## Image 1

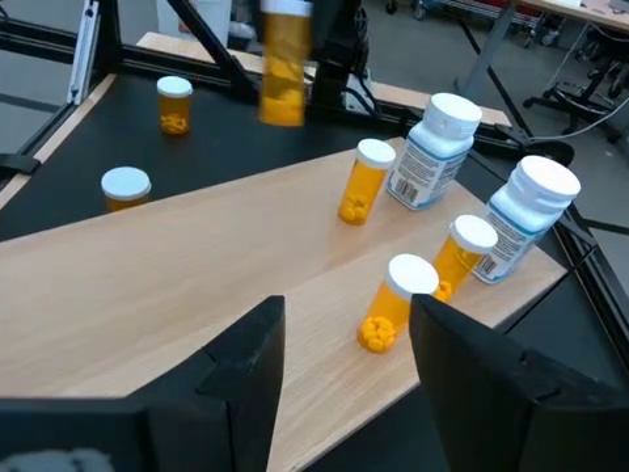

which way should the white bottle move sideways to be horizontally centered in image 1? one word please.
left
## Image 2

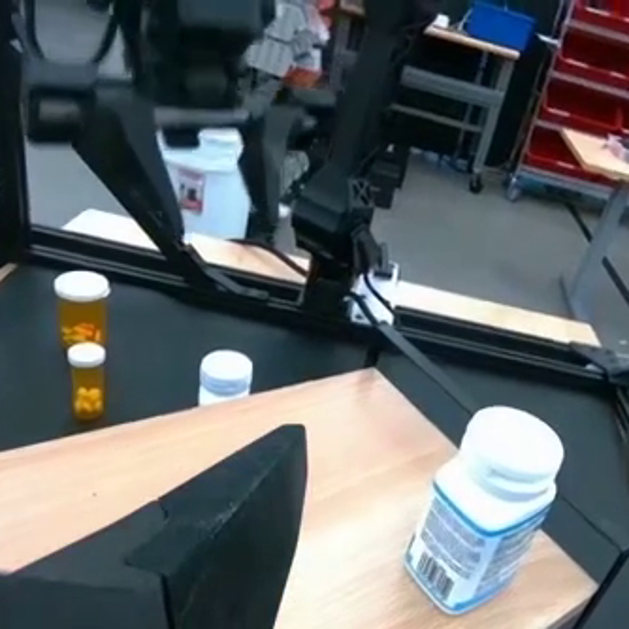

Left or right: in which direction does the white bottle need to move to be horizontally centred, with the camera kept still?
left
